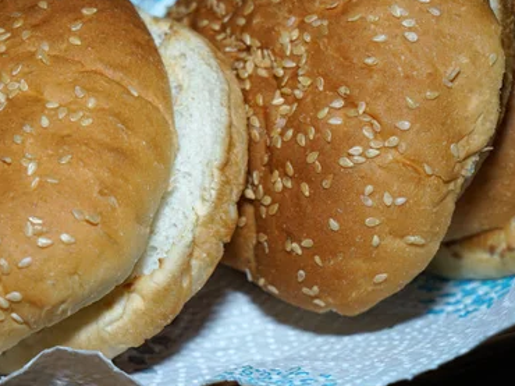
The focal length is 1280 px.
Taking depth into account, pixel (299, 194) and the bread bun at (177, 215) are 35 millimetres apart.
As the crow flies, pixel (301, 133) to pixel (267, 212) is 26 millimetres.
In this image, the depth of pixel (299, 194) is roughly 346 millimetres.
The distance between the lens and pixel (267, 212) is 358 millimetres.
The bread bun at (177, 215) is at a depth of 339 millimetres.
The image puts pixel (224, 87) at a depth of 350 millimetres.
From the viewpoint of this photo, pixel (301, 133) is 344 millimetres away.
